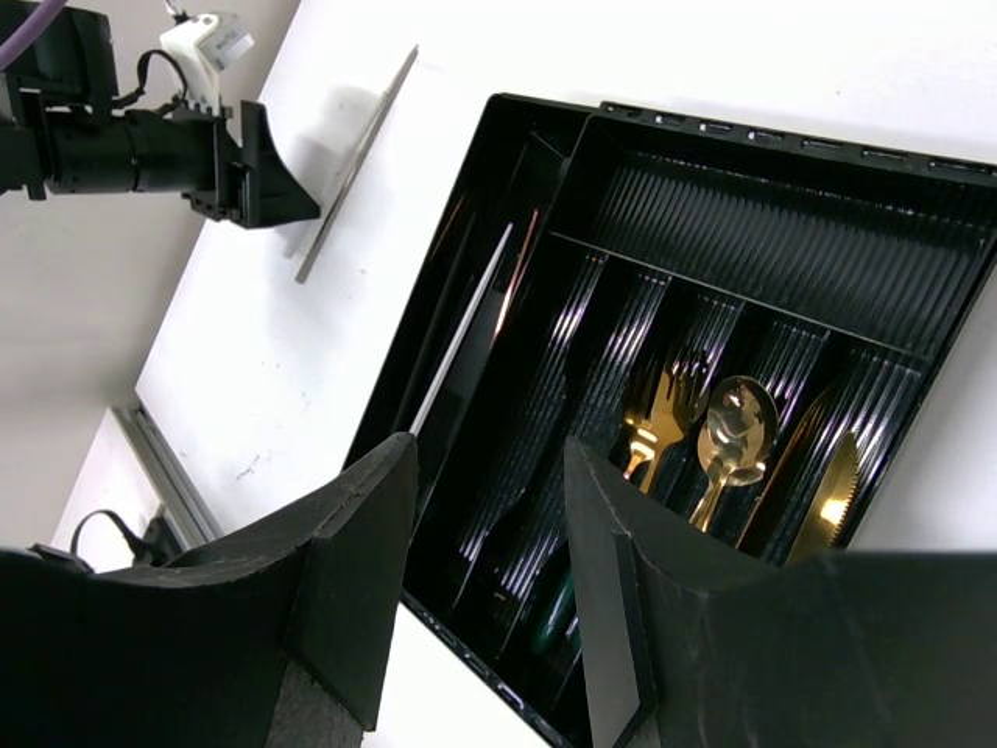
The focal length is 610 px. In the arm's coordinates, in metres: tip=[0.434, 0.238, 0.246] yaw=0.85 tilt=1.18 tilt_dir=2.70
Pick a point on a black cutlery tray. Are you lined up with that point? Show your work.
Black cutlery tray: pixel (818, 265)
Where the gripper would land if it went straight down: (726, 479)
Gap right in the image ≈ 0.053 m
Gap up in the image ≈ 0.109 m
Image right, in the arm's axes = (cos(yaw), sin(yaw)) = (cos(0.85), sin(0.85)) = (0.660, 0.751)
Image up, in the arm's axes = (-sin(yaw), cos(yaw)) = (-0.751, 0.660)
Move = gap right × image right + gap up × image up = 0.053 × (0.660, 0.751) + 0.109 × (-0.751, 0.660) = (-0.047, 0.112) m
Target = tip + move = (0.434, 0.238) + (-0.047, 0.112) = (0.387, 0.350) m
Distance to move = √((-0.047)² + 0.112²) = 0.121 m
Lined up (within 0.02 m)? 0.121 ≥ 0.02, so no
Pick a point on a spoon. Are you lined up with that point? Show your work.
Spoon: pixel (742, 419)
Where the gripper would land if it went straight down: (726, 479)
Gap right in the image ≈ 0.017 m
Gap up in the image ≈ 0.027 m
Image right, in the arm's axes = (cos(yaw), sin(yaw)) = (cos(0.85), sin(0.85)) = (0.660, 0.751)
Image up, in the arm's axes = (-sin(yaw), cos(yaw)) = (-0.751, 0.660)
Move = gap right × image right + gap up × image up = 0.017 × (0.660, 0.751) + 0.027 × (-0.751, 0.660) = (-0.009, 0.031) m
Target = tip + move = (0.434, 0.238) + (-0.009, 0.031) = (0.425, 0.269) m
Distance to move = √((-0.009)² + 0.031²) = 0.032 m
Lined up (within 0.02 m)? 0.032 ≥ 0.02, so no
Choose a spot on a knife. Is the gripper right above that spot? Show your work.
Knife: pixel (835, 491)
Where the gripper would land if it went straight down: (726, 479)
Gap right in the image ≈ 0.050 m
Gap up in the image ≈ -0.007 m
Image right, in the arm's axes = (cos(yaw), sin(yaw)) = (cos(0.85), sin(0.85)) = (0.660, 0.751)
Image up, in the arm's axes = (-sin(yaw), cos(yaw)) = (-0.751, 0.660)
Move = gap right × image right + gap up × image up = 0.050 × (0.660, 0.751) + (-0.007) × (-0.751, 0.660) = (0.038, 0.033) m
Target = tip + move = (0.434, 0.238) + (0.038, 0.033) = (0.472, 0.271) m
Distance to move = √(0.038² + 0.033²) = 0.050 m
Lined up (within 0.02 m)? 0.050 ≥ 0.02, so no
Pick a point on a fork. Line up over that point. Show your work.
Fork: pixel (676, 404)
Where the gripper would land if it went straight down: (726, 479)
Gap right in the image ≈ -0.022 m
Gap up in the image ≈ 0.040 m
Image right, in the arm's axes = (cos(yaw), sin(yaw)) = (cos(0.85), sin(0.85)) = (0.660, 0.751)
Image up, in the arm's axes = (-sin(yaw), cos(yaw)) = (-0.751, 0.660)
Move = gap right × image right + gap up × image up = -0.022 × (0.660, 0.751) + 0.040 × (-0.751, 0.660) = (-0.045, 0.010) m
Target = tip + move = (0.434, 0.238) + (-0.045, 0.010) = (0.389, 0.248) m
Distance to move = √((-0.045)² + 0.010²) = 0.046 m
Already lined up (within 0.02 m)? 0.046 ≥ 0.02, so no
